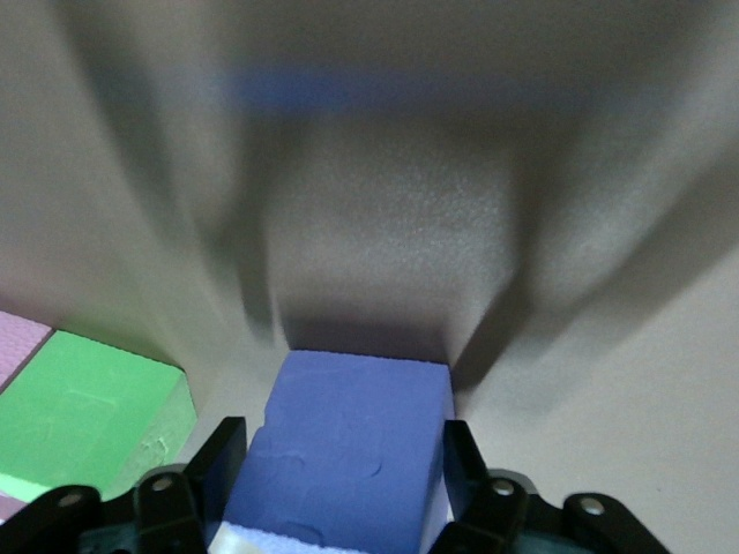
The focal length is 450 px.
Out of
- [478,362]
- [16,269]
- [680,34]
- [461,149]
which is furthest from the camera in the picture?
[16,269]

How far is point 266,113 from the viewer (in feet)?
0.308

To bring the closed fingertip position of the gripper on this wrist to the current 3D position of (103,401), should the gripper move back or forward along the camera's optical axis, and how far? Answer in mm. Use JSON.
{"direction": "forward", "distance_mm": 26}

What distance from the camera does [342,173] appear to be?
101mm

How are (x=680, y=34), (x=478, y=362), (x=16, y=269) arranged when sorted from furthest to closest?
(x=16, y=269) > (x=478, y=362) > (x=680, y=34)

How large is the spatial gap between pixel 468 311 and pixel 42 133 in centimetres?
12.1

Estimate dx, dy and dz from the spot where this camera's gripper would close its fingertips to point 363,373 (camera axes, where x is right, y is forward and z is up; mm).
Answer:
(7, -17, 32)

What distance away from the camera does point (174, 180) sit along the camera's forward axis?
11.4 cm

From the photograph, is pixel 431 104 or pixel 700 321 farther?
pixel 700 321

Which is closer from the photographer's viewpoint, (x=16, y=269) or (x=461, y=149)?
(x=461, y=149)

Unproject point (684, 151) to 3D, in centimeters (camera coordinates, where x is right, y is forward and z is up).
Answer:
(5.6, 8.0, 2.3)

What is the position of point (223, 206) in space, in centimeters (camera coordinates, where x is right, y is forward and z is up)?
(-3.9, 11.7, 2.0)

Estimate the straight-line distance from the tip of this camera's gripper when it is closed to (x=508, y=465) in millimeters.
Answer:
77

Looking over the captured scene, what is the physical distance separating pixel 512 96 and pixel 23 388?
217 mm

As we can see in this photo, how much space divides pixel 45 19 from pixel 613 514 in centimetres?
16.0

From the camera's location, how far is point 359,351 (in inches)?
6.04

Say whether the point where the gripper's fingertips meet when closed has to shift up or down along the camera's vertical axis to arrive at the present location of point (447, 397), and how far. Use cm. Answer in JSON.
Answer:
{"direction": "up", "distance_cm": 2.5}

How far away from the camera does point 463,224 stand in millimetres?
103

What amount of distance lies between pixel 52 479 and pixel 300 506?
0.381ft

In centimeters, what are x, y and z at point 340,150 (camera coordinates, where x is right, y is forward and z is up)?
(-0.7, 9.6, 2.8)

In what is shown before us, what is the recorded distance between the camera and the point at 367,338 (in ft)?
0.482

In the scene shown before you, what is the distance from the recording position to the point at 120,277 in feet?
0.509

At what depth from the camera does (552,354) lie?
13.1cm

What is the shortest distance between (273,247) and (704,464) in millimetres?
165

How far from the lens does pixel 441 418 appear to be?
13.5 centimetres

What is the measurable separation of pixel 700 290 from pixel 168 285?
153mm

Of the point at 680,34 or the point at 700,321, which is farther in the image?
the point at 700,321
